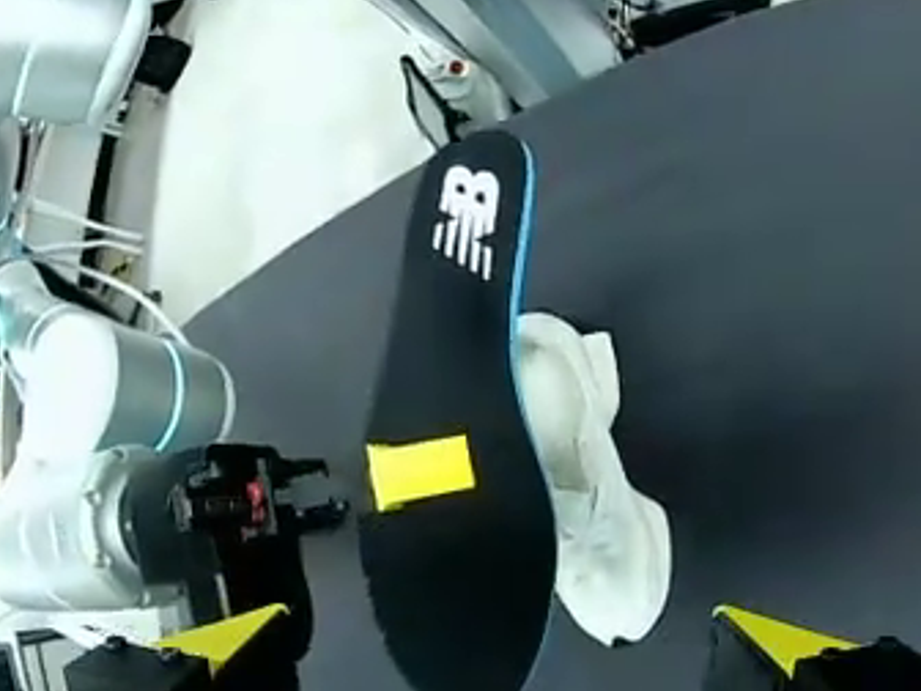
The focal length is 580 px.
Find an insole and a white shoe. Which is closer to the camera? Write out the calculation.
Insole: at (459, 541), depth ≈ 22.6 cm
White shoe: at (615, 555), depth ≈ 43.7 cm
Depths: 22.6 < 43.7
Closer: insole
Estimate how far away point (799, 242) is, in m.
0.452
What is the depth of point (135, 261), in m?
2.618
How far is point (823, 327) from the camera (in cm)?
43.7
